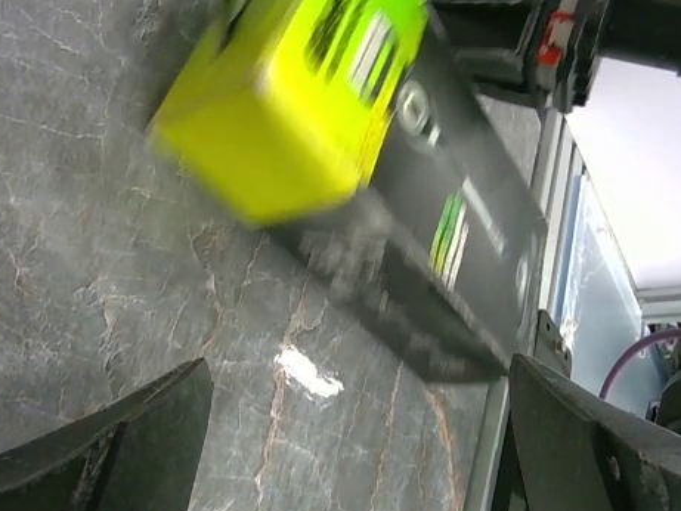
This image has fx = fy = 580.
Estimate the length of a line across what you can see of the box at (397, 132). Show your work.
Physical span: about 9.9 cm
Edge pixels: (293, 252), (455, 66)
Span in pixels = sqrt((455 - 293)^2 + (252 - 66)^2) = 247 px
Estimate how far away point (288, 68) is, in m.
0.15
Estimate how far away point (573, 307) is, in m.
0.49
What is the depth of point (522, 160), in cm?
42.8
